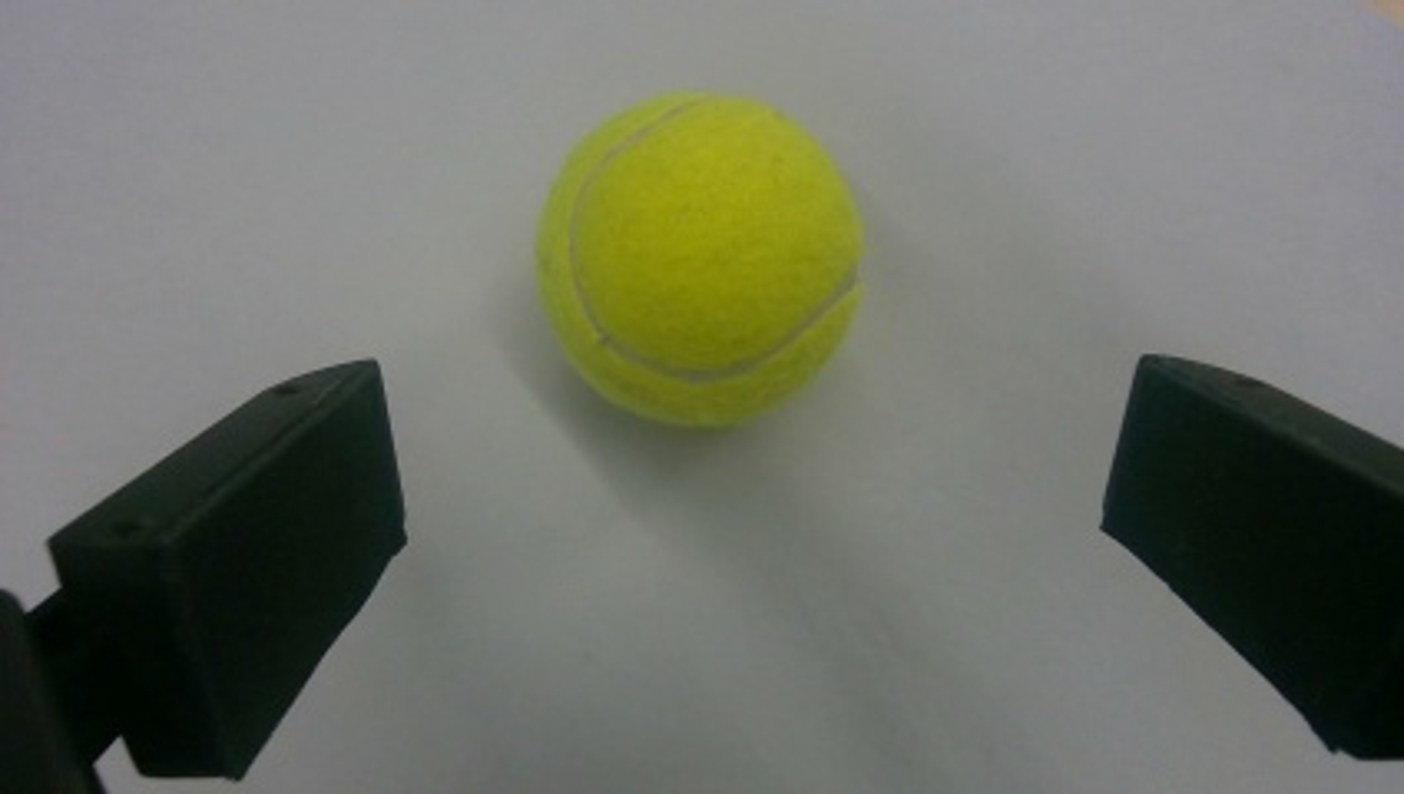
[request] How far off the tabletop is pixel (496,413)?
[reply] 0 millimetres.
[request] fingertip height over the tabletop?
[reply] 58 millimetres.
